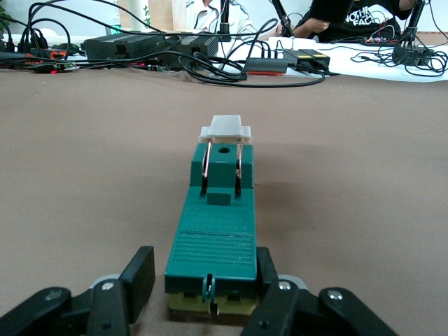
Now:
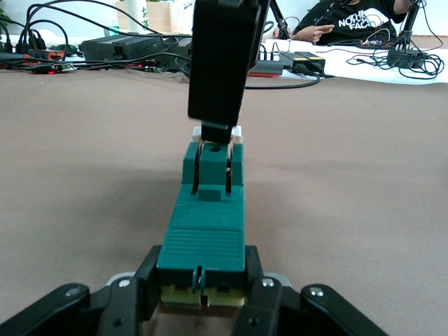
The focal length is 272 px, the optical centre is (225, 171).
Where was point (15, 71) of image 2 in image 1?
[17, 71]
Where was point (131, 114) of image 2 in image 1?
[135, 114]
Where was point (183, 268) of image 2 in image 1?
[193, 276]
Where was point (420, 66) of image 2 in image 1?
[426, 63]
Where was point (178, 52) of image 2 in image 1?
[181, 50]
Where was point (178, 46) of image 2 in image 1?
[181, 44]
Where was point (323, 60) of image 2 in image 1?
[328, 58]
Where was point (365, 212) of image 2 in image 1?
[376, 215]
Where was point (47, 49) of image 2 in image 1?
[49, 48]
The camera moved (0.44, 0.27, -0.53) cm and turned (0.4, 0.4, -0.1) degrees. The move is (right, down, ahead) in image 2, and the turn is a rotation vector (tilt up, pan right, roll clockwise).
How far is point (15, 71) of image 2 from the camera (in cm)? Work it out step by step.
Match in image 1: (17, 71)
Lens distortion: small
Without the rotation = (17, 71) rotated by (-0.4, -0.4, 0.1) degrees = (15, 72)
Parallax in y = 72 - 71 = 1 px, too small to triangulate
Estimated depth: about 59.0 cm
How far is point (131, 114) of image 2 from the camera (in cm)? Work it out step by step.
Match in image 1: (135, 114)
Lens distortion: small
Without the rotation = (135, 114) rotated by (-0.4, -0.4, 0.1) degrees = (133, 116)
Parallax in x = 133 - 131 = 2 px, too small to triangulate
Estimated depth: about 37.9 cm
